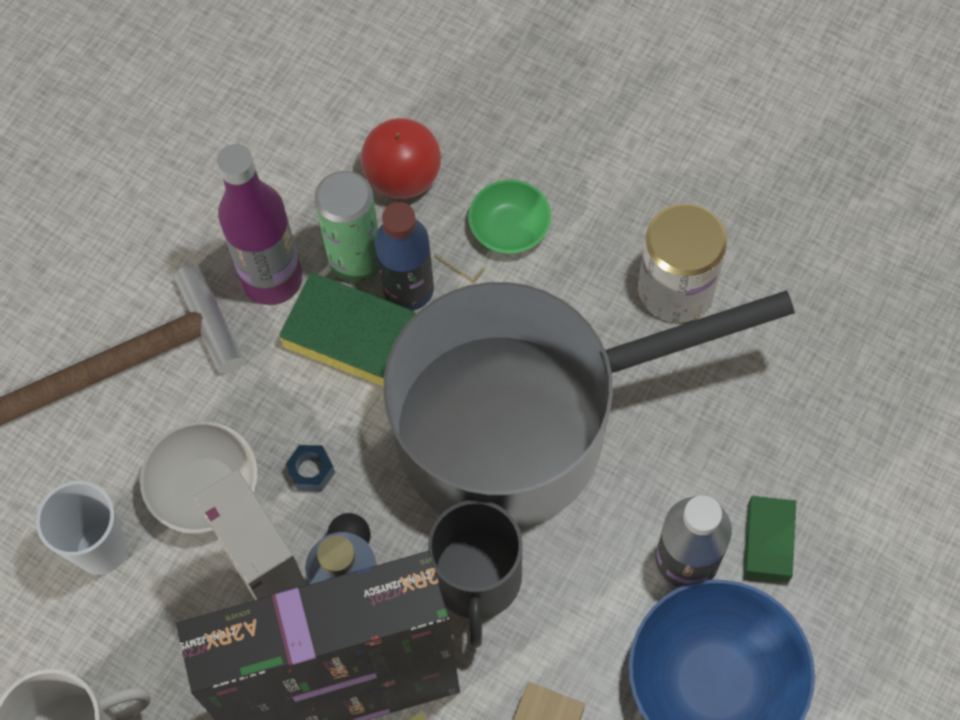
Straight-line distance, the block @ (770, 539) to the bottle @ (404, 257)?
0.41 m.
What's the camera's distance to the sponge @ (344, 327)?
1.55 m.
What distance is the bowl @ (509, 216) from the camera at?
1.62 m.
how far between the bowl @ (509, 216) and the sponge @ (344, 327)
0.20 m.
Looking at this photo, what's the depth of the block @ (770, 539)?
1.46 m.
